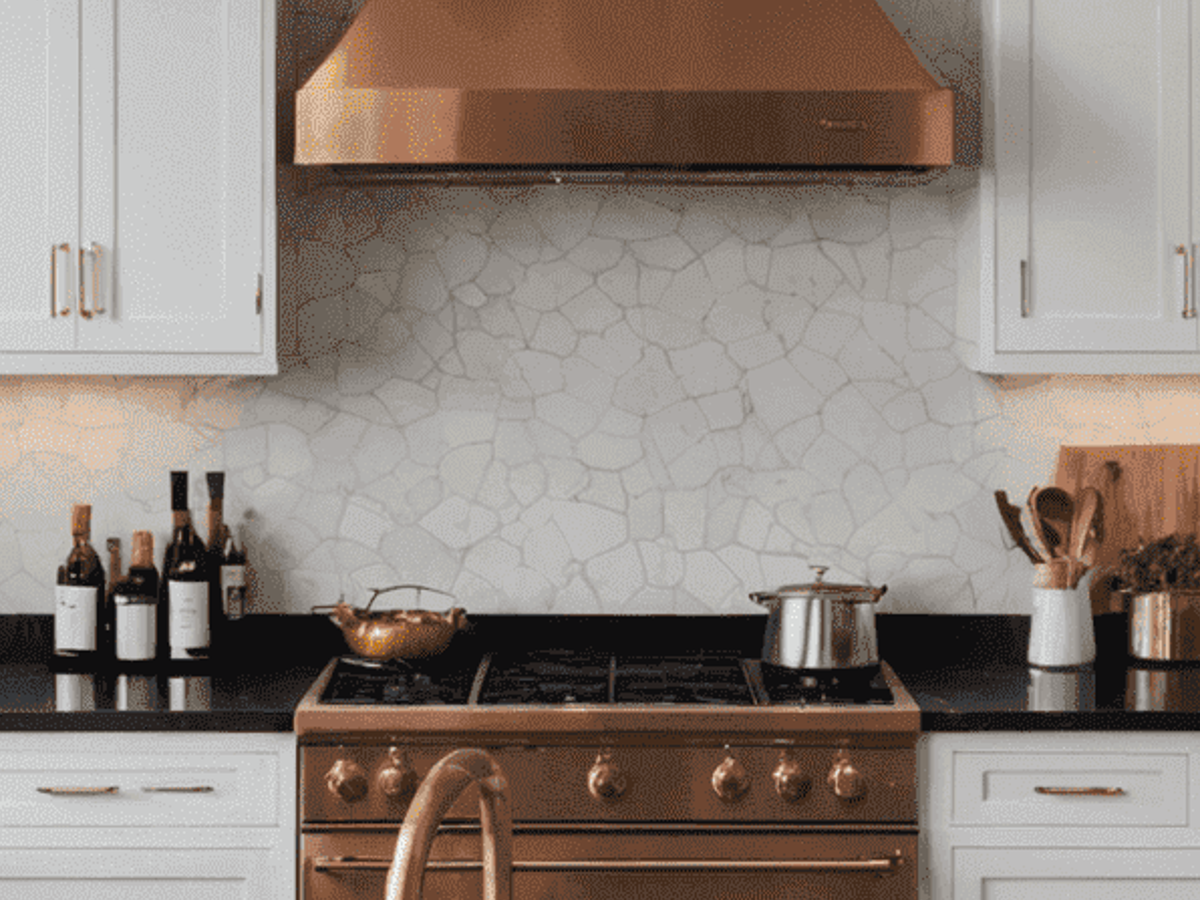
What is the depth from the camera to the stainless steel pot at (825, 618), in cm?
401.2
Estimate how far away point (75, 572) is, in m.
4.328
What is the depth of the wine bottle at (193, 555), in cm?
425.8
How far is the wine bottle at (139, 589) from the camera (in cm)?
425.8
